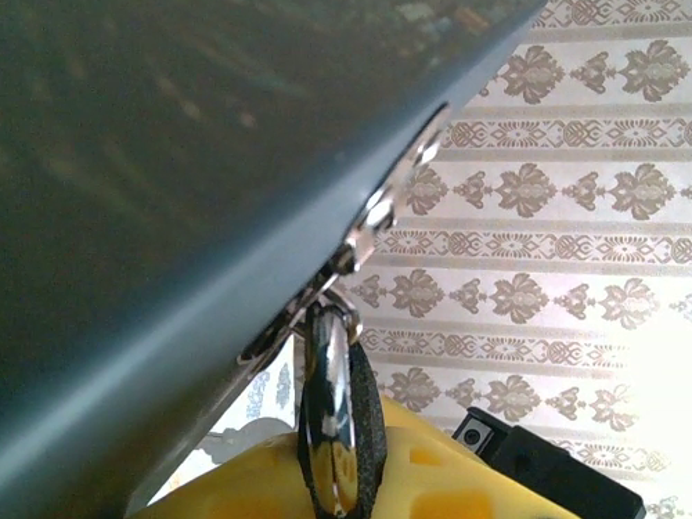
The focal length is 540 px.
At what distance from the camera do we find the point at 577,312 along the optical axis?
703 mm

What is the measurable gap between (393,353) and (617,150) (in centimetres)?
38.8

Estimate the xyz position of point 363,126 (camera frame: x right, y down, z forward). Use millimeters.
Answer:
(2, -16, 67)

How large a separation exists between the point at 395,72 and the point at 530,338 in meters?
0.701

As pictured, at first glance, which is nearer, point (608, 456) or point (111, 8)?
point (111, 8)

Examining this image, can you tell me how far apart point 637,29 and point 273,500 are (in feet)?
2.391

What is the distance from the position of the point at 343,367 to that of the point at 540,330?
0.694m

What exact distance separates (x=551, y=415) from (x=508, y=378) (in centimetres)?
7.7

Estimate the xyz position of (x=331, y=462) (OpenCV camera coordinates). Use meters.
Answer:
(-0.002, 0.027, 0.070)

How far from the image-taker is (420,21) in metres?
0.086

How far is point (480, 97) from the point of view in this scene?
2.233ft

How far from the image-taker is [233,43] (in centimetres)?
6.4

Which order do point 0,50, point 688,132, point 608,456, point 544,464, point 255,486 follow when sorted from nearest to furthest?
1. point 0,50
2. point 255,486
3. point 544,464
4. point 688,132
5. point 608,456

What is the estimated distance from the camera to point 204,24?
0.064 m

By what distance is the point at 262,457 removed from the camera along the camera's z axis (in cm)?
8.1

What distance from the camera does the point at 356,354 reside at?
0.086m

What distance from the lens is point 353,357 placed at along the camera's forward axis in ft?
0.281

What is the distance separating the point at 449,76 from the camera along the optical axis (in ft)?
0.270

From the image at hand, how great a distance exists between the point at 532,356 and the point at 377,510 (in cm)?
71.0

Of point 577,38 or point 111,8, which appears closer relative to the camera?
point 111,8

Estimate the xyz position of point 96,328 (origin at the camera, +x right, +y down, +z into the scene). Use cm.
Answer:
(-2.0, 0.6, 4.3)

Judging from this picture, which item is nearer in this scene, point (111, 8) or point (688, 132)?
point (111, 8)

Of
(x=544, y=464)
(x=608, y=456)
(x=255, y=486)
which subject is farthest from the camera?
(x=608, y=456)
